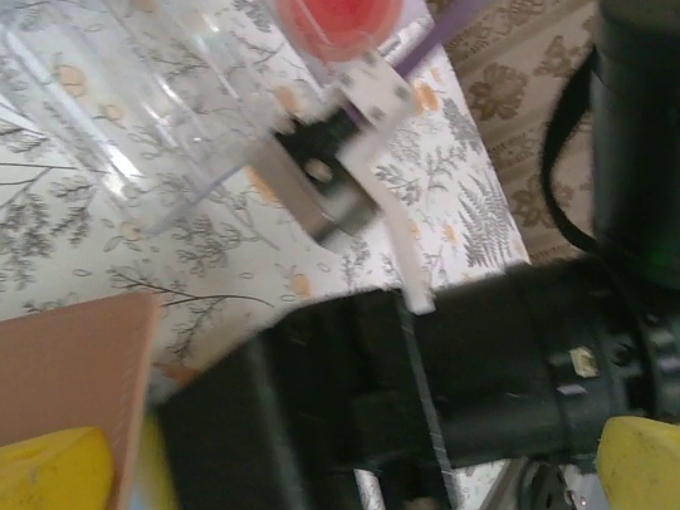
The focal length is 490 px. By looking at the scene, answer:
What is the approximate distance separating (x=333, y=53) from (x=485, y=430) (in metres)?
0.161

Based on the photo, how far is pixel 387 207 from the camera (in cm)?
15.1

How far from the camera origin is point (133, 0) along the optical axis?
0.242 metres

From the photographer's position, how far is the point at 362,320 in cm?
11.8

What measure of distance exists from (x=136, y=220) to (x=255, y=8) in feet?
0.593

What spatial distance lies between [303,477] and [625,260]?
0.098 meters

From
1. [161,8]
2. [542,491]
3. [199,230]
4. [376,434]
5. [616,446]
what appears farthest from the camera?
[542,491]

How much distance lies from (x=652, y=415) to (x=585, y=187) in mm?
481

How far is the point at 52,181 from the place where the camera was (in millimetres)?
185

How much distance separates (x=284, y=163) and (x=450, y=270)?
27.2cm

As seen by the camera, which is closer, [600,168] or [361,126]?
[600,168]

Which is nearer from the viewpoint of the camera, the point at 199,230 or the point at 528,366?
the point at 528,366

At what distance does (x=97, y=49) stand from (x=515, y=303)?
0.671 ft

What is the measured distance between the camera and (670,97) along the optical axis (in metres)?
0.089

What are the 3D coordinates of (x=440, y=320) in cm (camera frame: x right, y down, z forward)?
(2.9, 1.9, 14.0)

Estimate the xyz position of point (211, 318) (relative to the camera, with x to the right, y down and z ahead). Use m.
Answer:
(-0.057, 0.028, 0.218)

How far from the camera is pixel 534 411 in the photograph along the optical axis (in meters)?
0.129

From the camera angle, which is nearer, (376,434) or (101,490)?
(101,490)

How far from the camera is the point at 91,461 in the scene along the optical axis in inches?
3.47

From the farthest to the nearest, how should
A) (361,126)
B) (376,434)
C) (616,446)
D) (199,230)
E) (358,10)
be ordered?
(199,230)
(358,10)
(361,126)
(376,434)
(616,446)

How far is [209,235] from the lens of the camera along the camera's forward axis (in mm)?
231

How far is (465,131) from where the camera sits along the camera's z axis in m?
0.521

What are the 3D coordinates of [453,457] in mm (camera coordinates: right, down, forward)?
(32, 57, 135)
